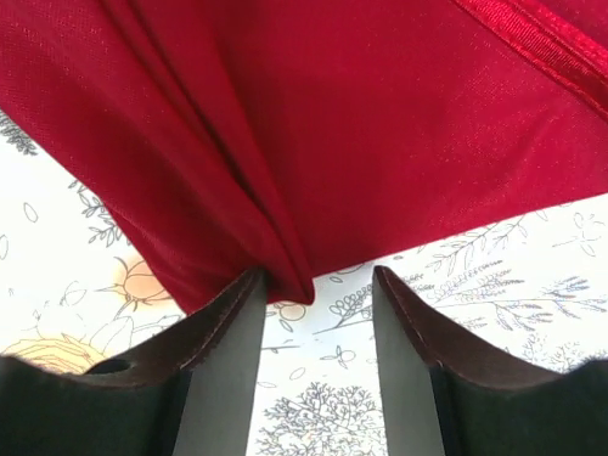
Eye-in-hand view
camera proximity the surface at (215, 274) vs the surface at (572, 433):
surface at (572, 433)
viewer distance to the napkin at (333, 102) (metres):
0.13
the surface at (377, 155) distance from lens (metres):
0.14
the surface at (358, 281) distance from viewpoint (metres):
0.16
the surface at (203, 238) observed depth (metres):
0.14
